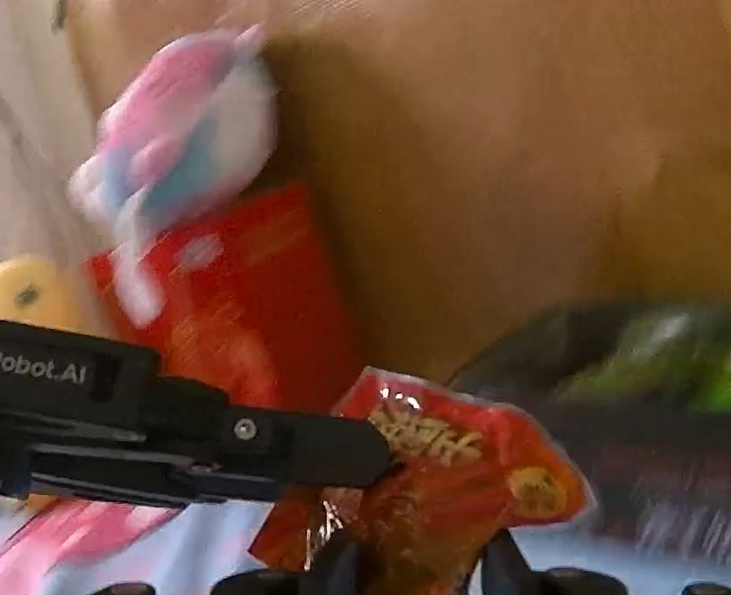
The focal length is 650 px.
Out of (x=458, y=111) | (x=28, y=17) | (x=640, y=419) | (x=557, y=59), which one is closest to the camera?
(x=640, y=419)

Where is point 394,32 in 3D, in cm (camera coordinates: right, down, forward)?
(1.7, -17.7, 40.8)

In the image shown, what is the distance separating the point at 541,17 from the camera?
335mm

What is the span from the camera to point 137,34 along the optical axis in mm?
583

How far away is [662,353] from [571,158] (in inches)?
4.91

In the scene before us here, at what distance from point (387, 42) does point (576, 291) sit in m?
0.206

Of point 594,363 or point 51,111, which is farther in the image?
point 51,111

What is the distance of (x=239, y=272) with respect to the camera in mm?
436

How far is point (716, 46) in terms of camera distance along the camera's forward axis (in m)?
0.276

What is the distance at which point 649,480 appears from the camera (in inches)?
9.60

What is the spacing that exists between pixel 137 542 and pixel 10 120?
1.950 ft

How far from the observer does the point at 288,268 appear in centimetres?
47.1

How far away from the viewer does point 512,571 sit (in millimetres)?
96

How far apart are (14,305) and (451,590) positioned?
1.513 ft

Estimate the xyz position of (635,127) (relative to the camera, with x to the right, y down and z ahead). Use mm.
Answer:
(144, -97, 327)

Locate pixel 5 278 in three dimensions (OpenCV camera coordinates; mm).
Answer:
(-296, -24, 478)

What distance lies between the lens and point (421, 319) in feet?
1.598

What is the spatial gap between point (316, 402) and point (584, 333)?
0.692 ft

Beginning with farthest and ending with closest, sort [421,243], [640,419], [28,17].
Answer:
[28,17] → [421,243] → [640,419]

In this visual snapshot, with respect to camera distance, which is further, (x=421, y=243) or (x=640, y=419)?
(x=421, y=243)

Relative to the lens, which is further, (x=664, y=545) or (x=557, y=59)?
(x=557, y=59)

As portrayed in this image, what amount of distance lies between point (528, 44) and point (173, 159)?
234 mm

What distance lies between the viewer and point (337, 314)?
1.661 feet
